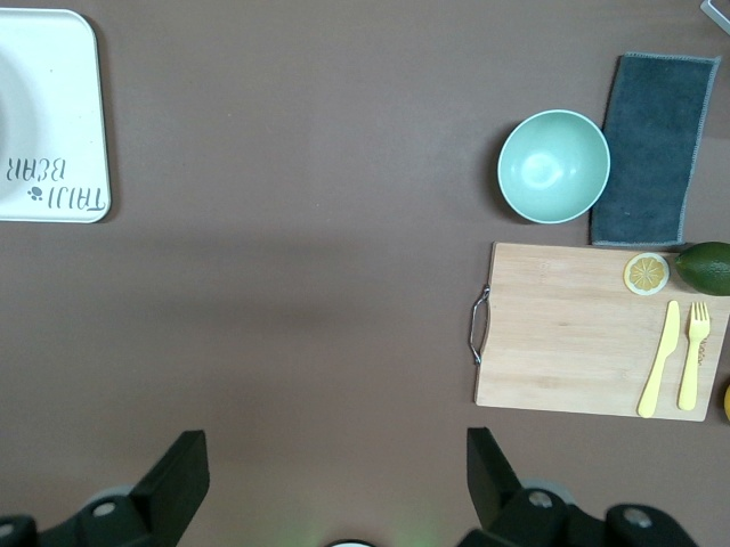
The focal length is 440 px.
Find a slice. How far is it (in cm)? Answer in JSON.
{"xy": [647, 270], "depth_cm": 58.3}
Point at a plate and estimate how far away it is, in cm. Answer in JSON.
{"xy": [54, 170], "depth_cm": 58.9}
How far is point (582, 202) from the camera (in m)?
0.54
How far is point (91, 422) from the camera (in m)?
0.67
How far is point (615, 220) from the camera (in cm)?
58.1
